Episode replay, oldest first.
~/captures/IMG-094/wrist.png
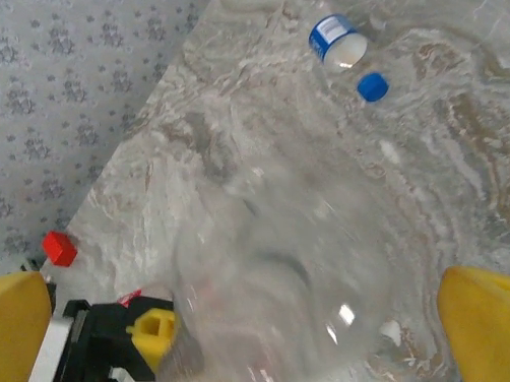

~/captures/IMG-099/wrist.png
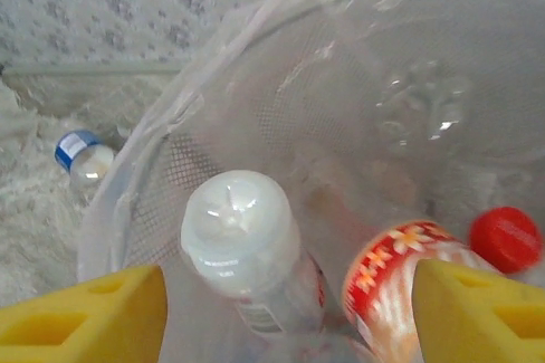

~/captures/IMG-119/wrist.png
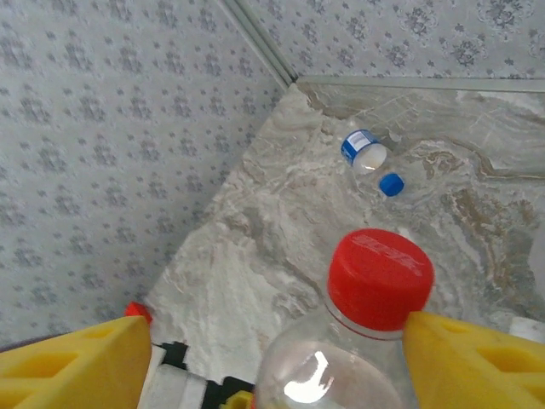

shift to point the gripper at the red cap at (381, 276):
Right: 3 cm / up: 2 cm
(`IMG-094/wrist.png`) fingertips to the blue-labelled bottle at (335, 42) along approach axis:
39 cm
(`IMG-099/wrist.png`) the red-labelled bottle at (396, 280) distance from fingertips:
9 cm
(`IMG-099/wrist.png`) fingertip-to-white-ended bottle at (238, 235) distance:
11 cm
